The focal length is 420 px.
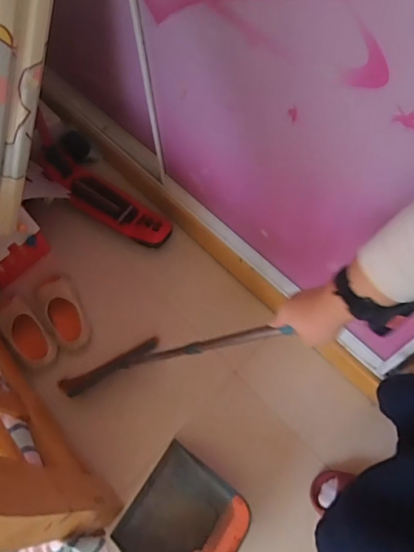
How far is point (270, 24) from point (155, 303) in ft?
3.037

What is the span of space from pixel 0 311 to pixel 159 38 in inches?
35.59

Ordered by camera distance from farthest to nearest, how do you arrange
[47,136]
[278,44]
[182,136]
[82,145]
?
1. [82,145]
2. [47,136]
3. [182,136]
4. [278,44]

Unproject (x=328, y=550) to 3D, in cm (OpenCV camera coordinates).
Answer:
(21.6, 46.8, 83.9)

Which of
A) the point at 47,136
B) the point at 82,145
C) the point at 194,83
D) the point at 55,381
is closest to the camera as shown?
the point at 194,83

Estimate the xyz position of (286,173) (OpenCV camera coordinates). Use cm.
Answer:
(17.0, -22.5, 87.6)

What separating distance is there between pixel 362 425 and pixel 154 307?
2.172 ft

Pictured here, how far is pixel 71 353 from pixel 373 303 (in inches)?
39.11

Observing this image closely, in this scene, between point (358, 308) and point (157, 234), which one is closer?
point (358, 308)

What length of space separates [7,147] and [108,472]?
84.3 cm

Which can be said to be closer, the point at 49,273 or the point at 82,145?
the point at 49,273

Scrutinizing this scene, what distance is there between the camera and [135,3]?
0.861m

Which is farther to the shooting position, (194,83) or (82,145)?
(82,145)

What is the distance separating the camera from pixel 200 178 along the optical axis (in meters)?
1.186

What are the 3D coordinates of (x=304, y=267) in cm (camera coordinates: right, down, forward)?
(23.7, -3.0, 103.6)

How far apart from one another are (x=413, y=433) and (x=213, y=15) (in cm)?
80.0

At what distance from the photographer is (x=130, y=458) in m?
1.210

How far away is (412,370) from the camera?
96.8 cm

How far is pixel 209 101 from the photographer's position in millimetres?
902

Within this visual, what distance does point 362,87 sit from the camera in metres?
0.556

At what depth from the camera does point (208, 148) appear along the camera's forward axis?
3.436ft

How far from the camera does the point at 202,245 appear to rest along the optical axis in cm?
140.2

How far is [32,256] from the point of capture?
4.333 feet
